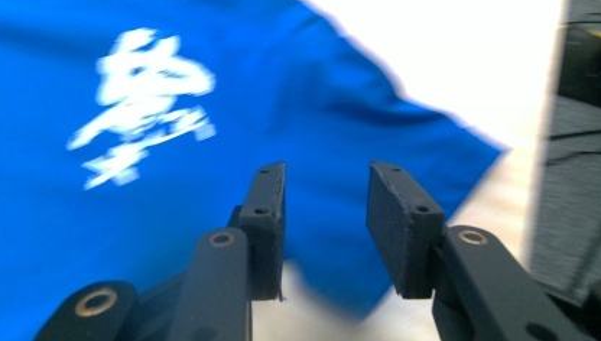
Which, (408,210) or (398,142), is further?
(398,142)

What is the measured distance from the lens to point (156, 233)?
13.7 cm

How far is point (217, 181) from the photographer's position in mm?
147

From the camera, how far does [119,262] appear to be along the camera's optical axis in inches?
5.20

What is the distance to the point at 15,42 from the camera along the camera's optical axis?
180 millimetres

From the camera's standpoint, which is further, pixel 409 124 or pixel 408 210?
pixel 409 124

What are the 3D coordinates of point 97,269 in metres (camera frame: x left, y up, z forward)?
(0.085, -0.042, 0.131)

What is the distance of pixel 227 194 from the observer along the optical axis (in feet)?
0.473

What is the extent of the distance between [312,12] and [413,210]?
0.539 ft

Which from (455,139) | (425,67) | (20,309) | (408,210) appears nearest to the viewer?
(408,210)

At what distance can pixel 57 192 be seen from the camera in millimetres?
144

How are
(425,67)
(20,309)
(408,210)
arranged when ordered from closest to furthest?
(408,210), (20,309), (425,67)

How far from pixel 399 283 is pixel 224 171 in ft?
0.319

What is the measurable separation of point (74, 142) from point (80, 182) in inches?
0.93

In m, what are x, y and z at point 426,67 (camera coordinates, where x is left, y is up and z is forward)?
(-0.073, 0.059, 0.180)

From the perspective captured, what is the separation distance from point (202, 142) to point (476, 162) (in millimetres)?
135

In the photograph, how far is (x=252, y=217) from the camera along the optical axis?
0.239ft

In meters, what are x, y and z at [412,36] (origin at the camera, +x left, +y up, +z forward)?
(-0.068, 0.081, 0.190)

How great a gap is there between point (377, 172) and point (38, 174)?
157 mm

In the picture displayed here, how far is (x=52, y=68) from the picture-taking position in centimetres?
17.3

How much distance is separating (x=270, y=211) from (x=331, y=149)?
86 millimetres

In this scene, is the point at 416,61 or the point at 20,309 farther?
the point at 416,61

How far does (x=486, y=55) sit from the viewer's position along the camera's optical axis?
184 millimetres
